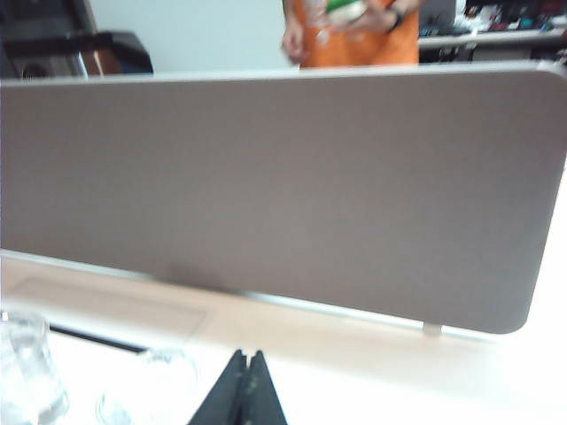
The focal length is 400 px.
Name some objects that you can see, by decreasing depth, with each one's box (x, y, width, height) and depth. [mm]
1. gray desk divider panel: [2, 63, 565, 270], 433 mm
2. clear glass cup: [96, 349, 102, 76], 377 mm

